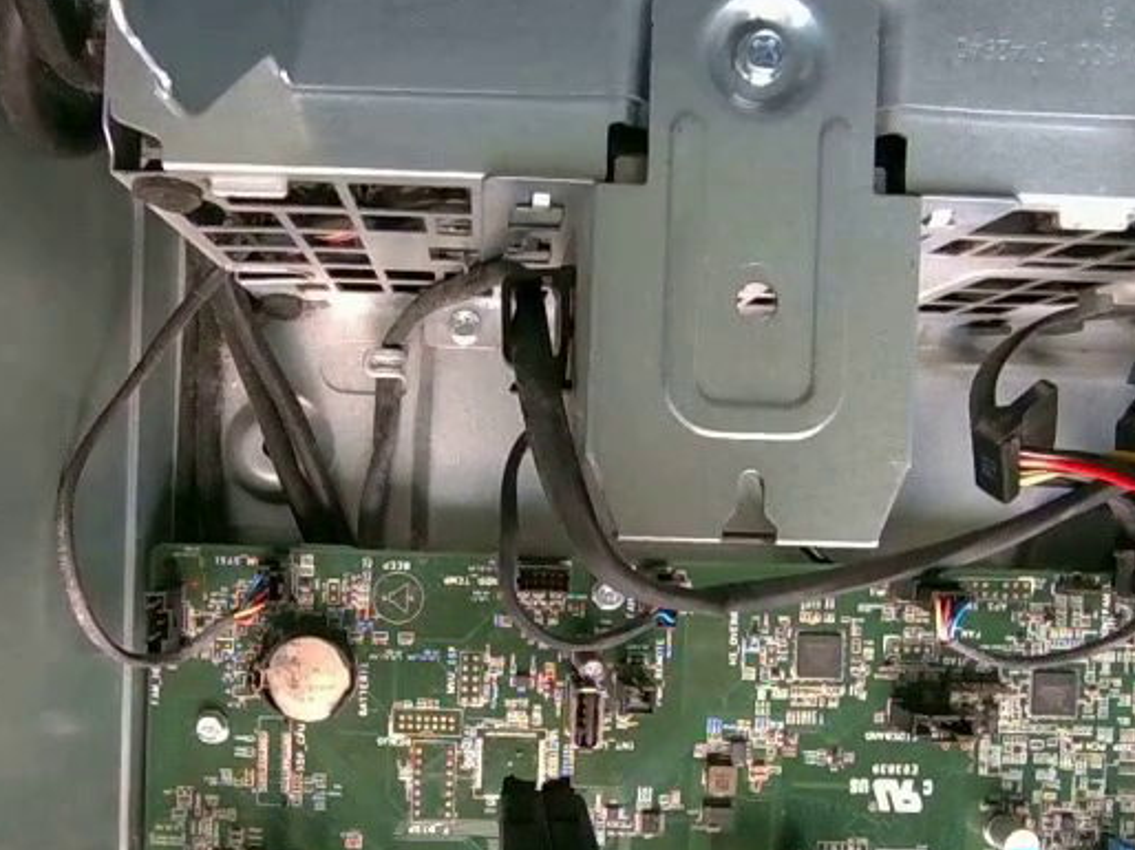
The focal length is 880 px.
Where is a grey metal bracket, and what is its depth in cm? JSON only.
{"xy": [749, 288], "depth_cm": 12.9}
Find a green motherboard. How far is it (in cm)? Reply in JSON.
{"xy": [807, 751], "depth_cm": 21.4}
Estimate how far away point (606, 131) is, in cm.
12.9
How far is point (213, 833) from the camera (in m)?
0.214
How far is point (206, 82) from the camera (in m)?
0.091
